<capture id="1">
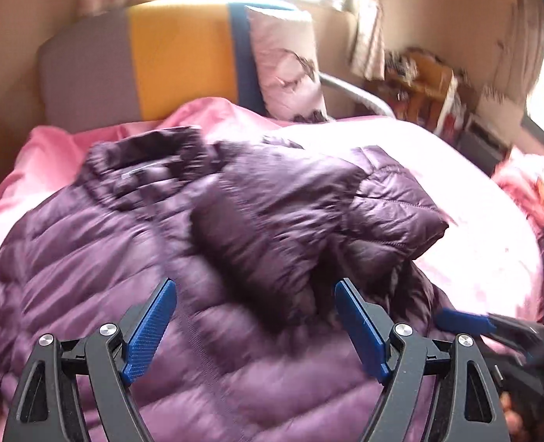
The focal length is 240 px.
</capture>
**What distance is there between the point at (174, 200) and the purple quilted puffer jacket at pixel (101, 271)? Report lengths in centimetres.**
10.6 centimeters

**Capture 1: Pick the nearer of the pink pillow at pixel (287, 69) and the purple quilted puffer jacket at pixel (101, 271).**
the purple quilted puffer jacket

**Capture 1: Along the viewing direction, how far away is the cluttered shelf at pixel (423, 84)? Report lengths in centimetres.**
137.6 centimeters

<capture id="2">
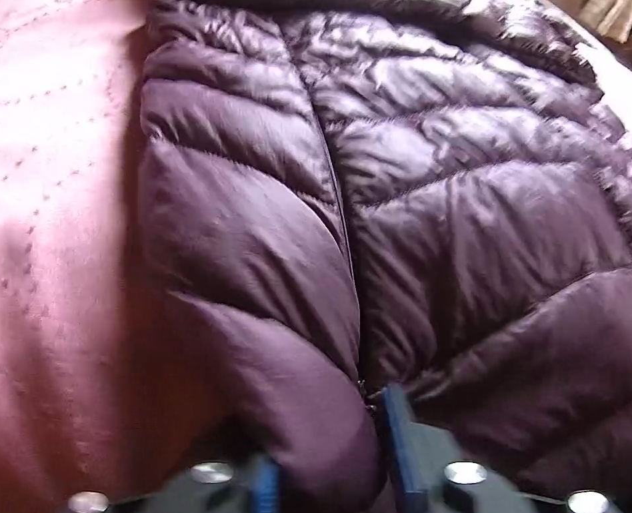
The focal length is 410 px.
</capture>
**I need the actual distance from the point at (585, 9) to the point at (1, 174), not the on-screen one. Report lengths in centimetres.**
199.5 centimeters

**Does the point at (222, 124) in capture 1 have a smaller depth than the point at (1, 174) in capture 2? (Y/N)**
N

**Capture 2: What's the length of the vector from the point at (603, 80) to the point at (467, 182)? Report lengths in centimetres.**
49.6 centimeters

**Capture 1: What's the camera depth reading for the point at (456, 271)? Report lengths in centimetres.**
21.9 centimeters

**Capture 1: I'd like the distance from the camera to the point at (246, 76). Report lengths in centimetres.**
76.6 centimeters

